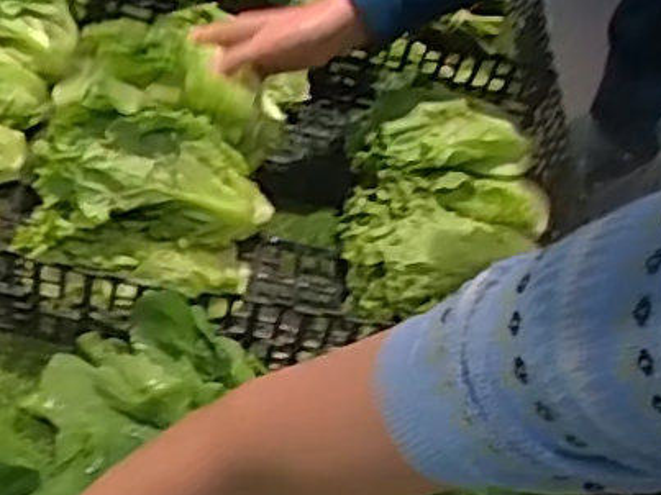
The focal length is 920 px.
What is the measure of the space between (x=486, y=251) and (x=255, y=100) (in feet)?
0.884

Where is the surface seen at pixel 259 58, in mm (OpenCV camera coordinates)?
(-70, -189, 918)

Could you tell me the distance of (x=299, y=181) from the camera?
109.1 cm

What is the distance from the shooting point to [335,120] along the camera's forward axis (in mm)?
1175

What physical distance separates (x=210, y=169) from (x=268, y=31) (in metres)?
0.155

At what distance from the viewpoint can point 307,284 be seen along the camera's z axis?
97.1 centimetres

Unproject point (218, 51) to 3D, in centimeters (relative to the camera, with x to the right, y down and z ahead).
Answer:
(-11.1, -19.5, 91.4)

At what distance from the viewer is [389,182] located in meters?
0.976

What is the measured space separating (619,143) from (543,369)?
0.736 meters

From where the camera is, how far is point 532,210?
3.359ft

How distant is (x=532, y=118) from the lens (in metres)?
1.198

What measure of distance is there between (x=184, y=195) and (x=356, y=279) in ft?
0.717

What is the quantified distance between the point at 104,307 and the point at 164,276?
6.1 cm

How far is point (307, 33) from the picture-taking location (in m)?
0.919

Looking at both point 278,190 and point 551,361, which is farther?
point 278,190

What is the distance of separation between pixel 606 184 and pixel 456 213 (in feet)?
0.503

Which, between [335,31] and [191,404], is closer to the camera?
[191,404]

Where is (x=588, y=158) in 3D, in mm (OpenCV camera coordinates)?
(284, -99, 1043)

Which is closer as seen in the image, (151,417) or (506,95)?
(151,417)

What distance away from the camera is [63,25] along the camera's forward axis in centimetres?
107.6

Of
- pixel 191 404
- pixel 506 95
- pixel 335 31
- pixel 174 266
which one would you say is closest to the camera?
pixel 191 404

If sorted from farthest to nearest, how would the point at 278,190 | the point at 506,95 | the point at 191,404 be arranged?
the point at 506,95, the point at 278,190, the point at 191,404

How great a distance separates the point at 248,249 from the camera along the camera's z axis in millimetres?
978
